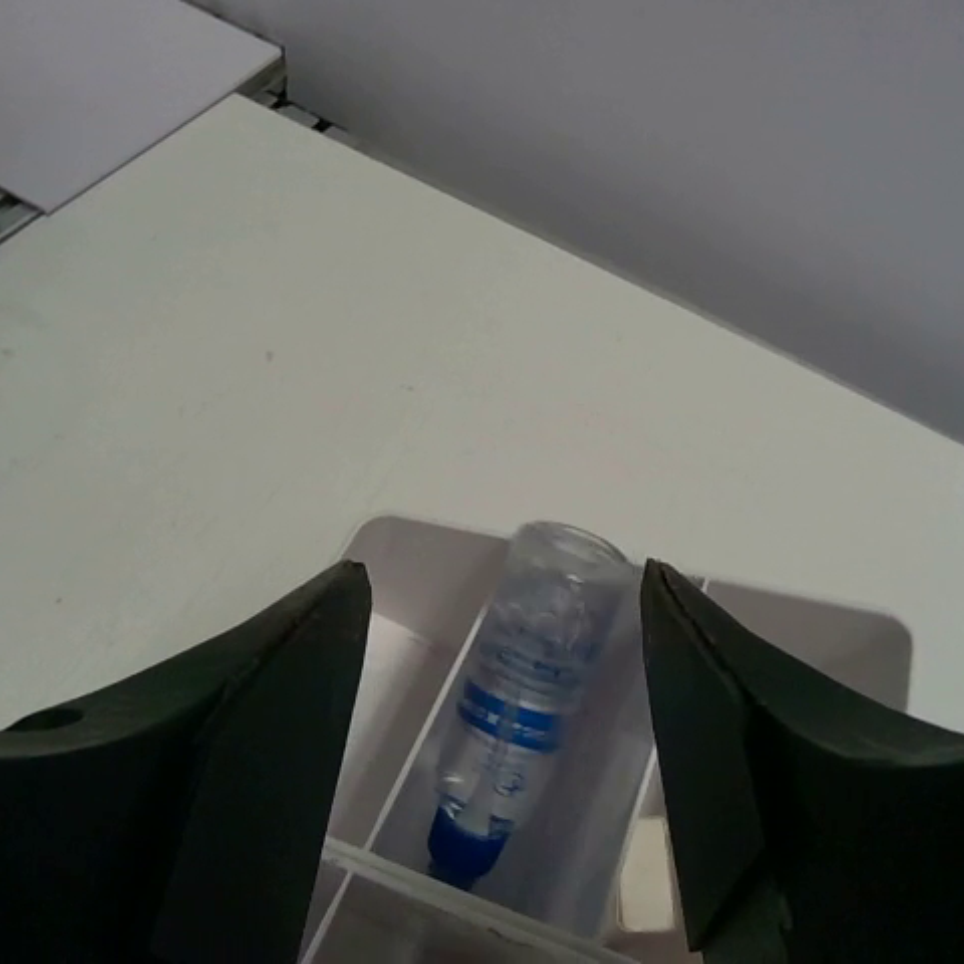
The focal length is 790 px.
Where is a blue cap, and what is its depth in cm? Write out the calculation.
Position in the image: (462, 854)
Edges: (429, 839), (492, 866)
Size in the image = √((492 − 429)² + (866 − 839)²) = 69 px
Actual size ≈ 2.0 cm
Depth = focal length × actual size ÷ size in the image = 790 × 2.0 ÷ 69 = 22.9 cm
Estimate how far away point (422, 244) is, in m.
0.42
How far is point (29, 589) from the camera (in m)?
0.28
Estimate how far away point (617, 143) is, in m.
0.43
